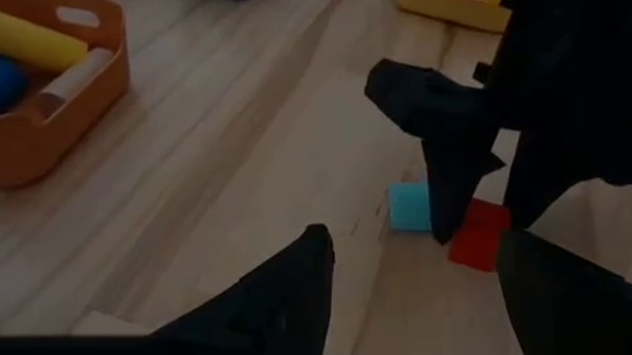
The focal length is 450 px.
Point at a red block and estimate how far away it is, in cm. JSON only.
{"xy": [489, 218], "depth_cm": 26.5}
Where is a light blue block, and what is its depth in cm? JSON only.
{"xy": [409, 194], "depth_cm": 29.2}
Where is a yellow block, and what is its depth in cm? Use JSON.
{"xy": [29, 43], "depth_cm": 31.2}
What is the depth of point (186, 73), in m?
0.374
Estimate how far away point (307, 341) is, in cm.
8.1
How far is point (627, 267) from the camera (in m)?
0.291
